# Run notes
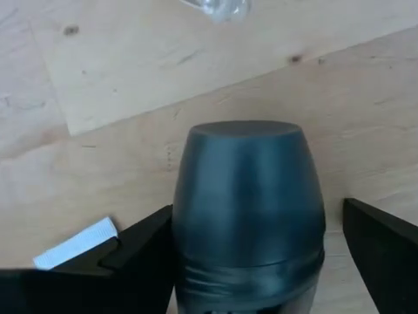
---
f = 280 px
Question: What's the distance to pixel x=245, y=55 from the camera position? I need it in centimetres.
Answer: Estimated at 8.6 centimeters.

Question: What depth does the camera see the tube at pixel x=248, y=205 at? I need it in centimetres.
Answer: Around 7.2 centimeters.

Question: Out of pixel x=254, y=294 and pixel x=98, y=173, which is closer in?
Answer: Pixel x=254, y=294 sits closer.

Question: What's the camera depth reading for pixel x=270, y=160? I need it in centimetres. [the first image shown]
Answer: It's roughly 7.5 centimeters from the lens.

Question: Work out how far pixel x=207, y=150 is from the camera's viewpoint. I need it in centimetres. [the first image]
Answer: Approximately 7.9 centimeters.

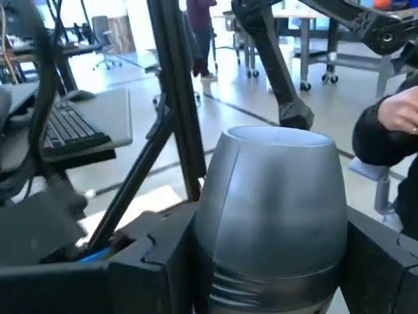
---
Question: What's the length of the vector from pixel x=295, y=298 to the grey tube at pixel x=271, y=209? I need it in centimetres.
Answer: They're about 2.4 centimeters apart.

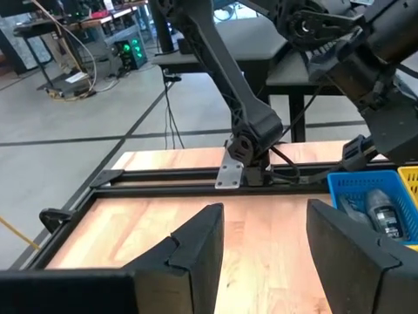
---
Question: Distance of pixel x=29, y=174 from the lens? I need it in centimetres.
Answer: That's 259.6 centimeters.

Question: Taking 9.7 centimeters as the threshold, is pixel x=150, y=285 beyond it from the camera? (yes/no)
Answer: No.

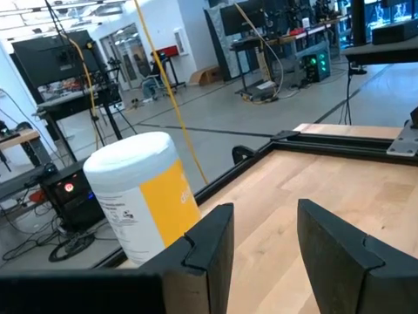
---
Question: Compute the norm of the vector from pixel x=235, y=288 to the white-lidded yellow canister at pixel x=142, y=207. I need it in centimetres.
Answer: Roughly 17.2 centimeters.

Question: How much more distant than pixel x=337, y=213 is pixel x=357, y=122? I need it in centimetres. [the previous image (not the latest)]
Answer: Estimated 205.8 centimeters.

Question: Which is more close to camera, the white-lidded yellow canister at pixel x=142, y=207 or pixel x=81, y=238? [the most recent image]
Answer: The white-lidded yellow canister at pixel x=142, y=207 is nearer the lens.

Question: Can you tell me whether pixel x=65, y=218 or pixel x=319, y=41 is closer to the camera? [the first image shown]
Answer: The closer one is pixel x=319, y=41.

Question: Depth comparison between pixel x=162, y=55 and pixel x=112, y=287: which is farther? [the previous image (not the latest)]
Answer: Pixel x=162, y=55, by depth.

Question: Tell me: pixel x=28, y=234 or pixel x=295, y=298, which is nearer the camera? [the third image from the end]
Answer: Going with pixel x=295, y=298.

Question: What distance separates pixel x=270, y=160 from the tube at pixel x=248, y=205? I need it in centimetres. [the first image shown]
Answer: approx 1.3 centimeters

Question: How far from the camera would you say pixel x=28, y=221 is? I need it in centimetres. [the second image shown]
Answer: Pixel x=28, y=221 sits about 14.1 centimeters away.

